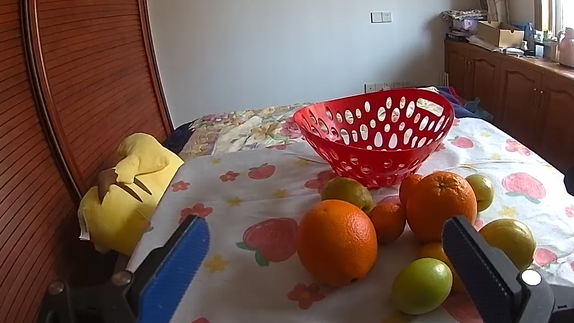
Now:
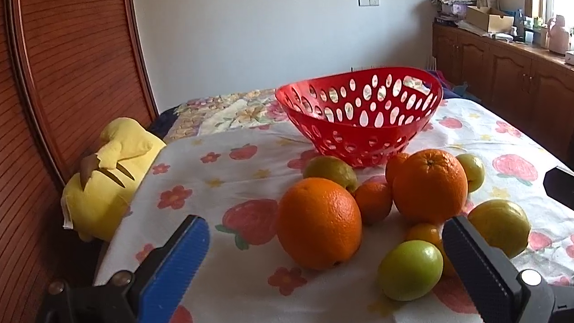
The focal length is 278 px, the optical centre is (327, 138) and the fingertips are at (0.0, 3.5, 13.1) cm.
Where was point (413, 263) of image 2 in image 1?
[424, 280]
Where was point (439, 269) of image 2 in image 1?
[448, 284]
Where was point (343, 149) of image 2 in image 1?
[359, 171]
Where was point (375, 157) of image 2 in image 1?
[390, 178]
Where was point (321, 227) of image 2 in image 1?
[339, 246]
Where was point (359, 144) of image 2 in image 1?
[375, 166]
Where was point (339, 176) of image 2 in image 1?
[356, 198]
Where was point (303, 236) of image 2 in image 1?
[322, 254]
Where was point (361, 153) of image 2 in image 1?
[376, 175]
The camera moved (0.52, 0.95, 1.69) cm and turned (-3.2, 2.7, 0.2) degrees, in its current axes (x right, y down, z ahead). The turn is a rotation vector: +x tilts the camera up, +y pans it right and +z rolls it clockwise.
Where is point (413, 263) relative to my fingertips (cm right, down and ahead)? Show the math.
Match in image 1: (424, 280)
Lens distortion: too large to triangulate
Depth ≈ 19.4 cm
Right of the camera ≈ 6.7 cm
Down from the camera ≈ 9.8 cm
Offset = (right, down, depth) − fingertips = (6.7, 9.8, 19.4) − (0.0, 3.5, 13.1) = (6.7, 6.3, 6.3) cm
Between the fingers? no
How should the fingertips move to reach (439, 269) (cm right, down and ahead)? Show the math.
Match in image 1: (448, 284)
Lens distortion: too large to triangulate
Depth ≈ 19.5 cm
Right of the camera ≈ 9.1 cm
Down from the camera ≈ 10.6 cm
Offset = (right, down, depth) − fingertips = (9.1, 10.6, 19.5) − (0.0, 3.5, 13.1) = (9.1, 7.1, 6.4) cm
Between the fingers? no
